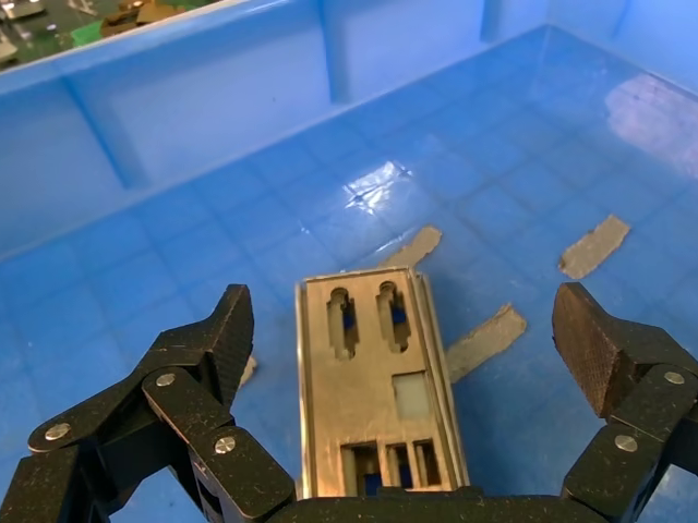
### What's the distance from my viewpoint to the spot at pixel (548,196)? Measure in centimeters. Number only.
25.4

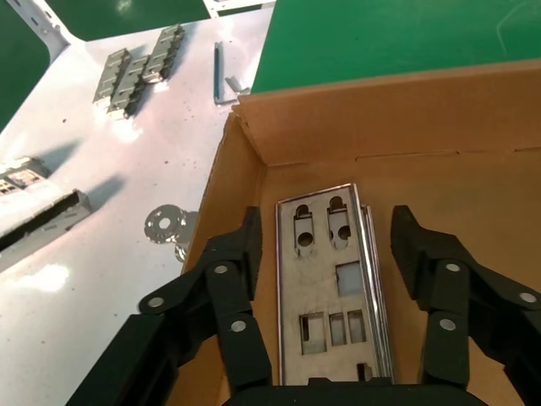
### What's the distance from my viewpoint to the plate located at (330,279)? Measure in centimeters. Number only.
18.2

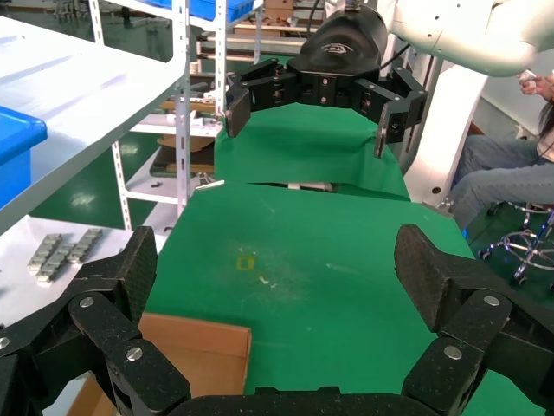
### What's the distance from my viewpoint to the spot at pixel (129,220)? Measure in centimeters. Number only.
190.2

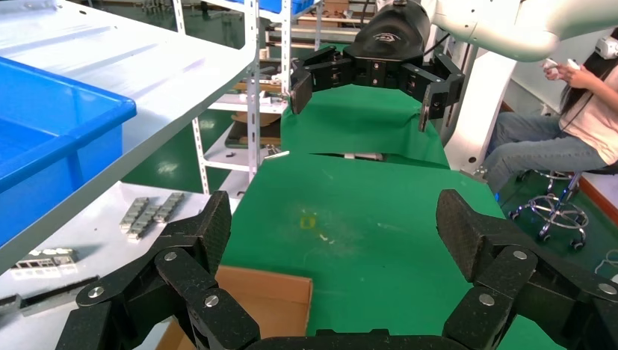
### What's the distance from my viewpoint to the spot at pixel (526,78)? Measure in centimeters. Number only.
344.5

